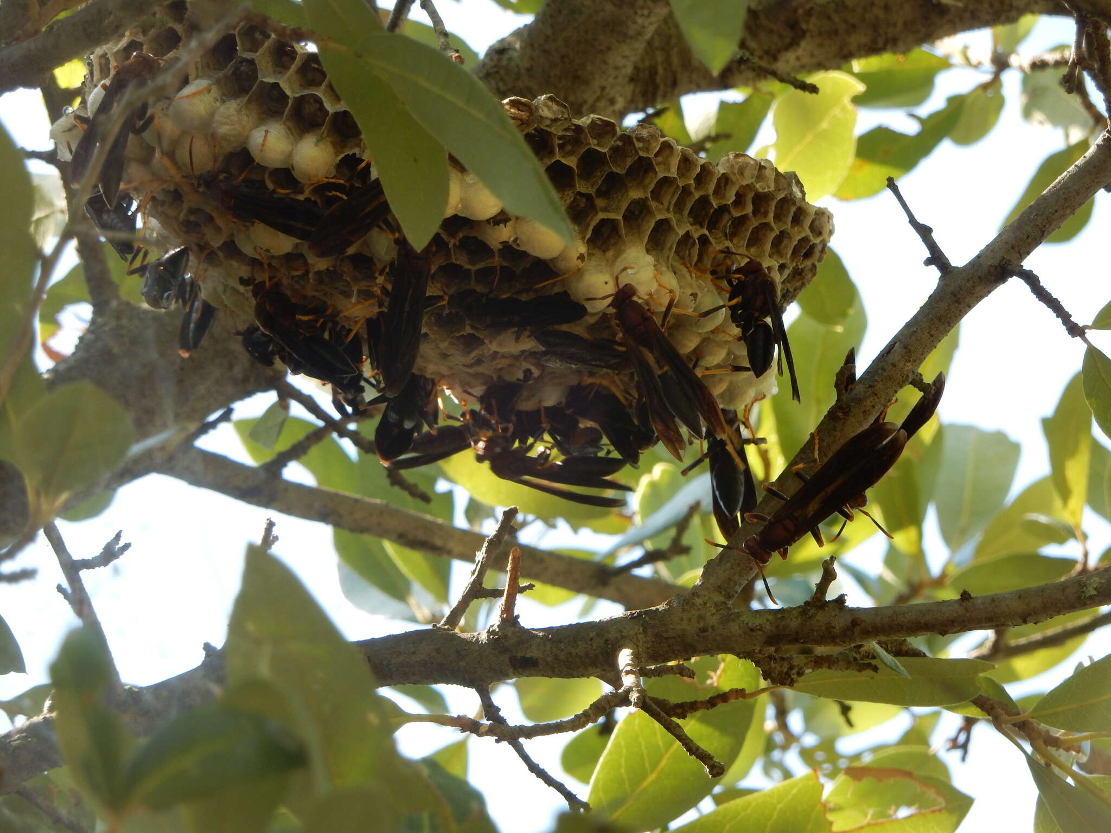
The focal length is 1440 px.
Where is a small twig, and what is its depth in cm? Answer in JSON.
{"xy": [78, 592], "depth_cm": 18.3}
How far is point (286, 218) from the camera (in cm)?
18.5
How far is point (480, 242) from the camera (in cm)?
19.4
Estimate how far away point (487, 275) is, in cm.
20.0
